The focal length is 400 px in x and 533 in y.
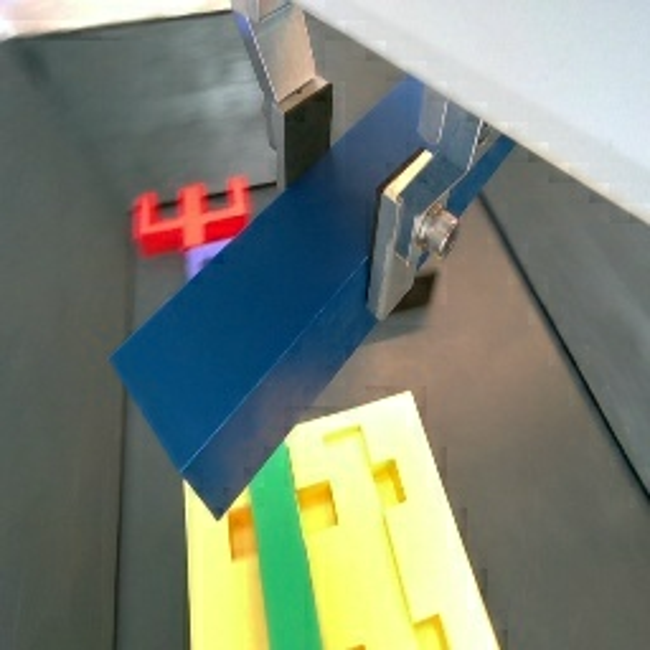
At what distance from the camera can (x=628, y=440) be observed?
16.92 inches

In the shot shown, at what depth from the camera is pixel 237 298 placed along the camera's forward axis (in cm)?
13.7

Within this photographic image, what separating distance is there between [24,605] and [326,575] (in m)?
0.234

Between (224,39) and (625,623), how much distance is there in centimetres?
71.7

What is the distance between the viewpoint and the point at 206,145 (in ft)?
2.015

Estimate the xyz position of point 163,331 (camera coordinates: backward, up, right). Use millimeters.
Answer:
(-129, -1, -50)

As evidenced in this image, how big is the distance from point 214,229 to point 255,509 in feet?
1.137

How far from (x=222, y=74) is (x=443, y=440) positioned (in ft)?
1.657

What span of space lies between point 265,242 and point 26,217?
0.431 meters

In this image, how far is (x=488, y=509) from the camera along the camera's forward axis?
1.331ft

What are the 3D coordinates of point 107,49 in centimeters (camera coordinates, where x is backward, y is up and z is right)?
(-57.1, 30.3, -30.4)

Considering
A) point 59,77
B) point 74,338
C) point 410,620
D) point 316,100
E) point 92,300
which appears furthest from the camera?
point 59,77

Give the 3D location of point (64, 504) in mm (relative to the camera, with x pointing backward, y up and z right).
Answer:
(-354, -119, -227)

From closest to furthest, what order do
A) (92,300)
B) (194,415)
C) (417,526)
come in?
(194,415) < (417,526) < (92,300)

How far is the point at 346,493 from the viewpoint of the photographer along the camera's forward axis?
14.25 inches

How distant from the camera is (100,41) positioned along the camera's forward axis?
568mm

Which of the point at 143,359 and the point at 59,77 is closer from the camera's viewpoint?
the point at 143,359

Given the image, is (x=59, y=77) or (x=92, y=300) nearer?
(x=92, y=300)

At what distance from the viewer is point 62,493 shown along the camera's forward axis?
35.6 centimetres

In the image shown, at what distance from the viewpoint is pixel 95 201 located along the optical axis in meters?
0.549

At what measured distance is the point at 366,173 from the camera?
0.165m

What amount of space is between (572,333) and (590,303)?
35 mm

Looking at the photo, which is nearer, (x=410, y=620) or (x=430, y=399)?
(x=410, y=620)
